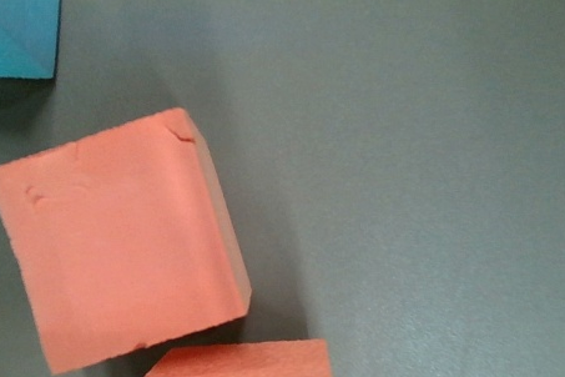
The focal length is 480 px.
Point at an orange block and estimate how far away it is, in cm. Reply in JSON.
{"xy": [116, 221], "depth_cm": 13.4}
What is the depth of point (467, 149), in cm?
19.1
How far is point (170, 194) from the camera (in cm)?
13.4
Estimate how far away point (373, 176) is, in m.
0.19
